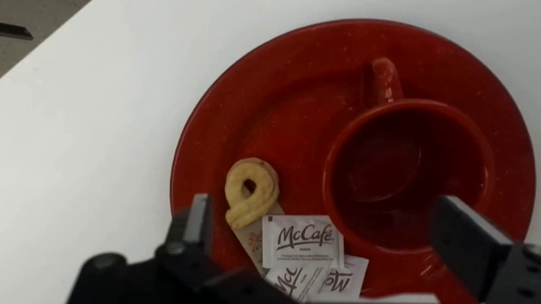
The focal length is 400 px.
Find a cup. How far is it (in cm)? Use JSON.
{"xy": [410, 154], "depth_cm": 28.3}
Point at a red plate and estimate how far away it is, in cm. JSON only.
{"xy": [272, 114], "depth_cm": 29.0}
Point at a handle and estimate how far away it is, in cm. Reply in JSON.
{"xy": [387, 81], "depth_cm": 23.2}
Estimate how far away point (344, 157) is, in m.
0.287
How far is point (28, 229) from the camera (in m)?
0.340
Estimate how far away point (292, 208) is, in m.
0.306
